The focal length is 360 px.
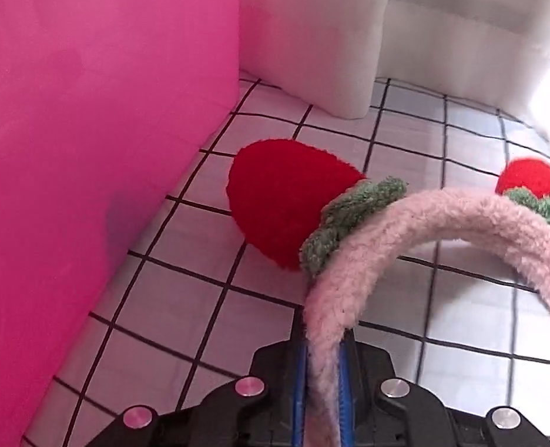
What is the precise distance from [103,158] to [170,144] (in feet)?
0.16

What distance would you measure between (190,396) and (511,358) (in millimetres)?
138

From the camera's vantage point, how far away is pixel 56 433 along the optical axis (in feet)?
0.39

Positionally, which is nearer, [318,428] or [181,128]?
[318,428]

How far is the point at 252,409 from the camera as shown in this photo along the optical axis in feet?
0.24

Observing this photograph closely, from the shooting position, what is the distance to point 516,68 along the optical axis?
0.592 feet

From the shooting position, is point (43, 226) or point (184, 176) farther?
point (184, 176)

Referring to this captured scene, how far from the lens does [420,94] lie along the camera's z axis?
22.9 cm

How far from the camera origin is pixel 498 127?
0.21 metres

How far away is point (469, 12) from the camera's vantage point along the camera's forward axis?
170 mm

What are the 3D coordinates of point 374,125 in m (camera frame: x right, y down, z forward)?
(0.060, -0.061, 0.213)

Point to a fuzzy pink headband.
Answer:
(527, 239)

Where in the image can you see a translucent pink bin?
[4,163]

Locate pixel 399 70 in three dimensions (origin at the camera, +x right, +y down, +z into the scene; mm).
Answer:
(83, -106, 222)

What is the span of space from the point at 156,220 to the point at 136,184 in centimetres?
2.3

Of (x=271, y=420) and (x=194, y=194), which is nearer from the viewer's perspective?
(x=271, y=420)

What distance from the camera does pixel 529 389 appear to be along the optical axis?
0.378ft

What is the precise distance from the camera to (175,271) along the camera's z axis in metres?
0.16

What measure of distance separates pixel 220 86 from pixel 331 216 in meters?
0.12
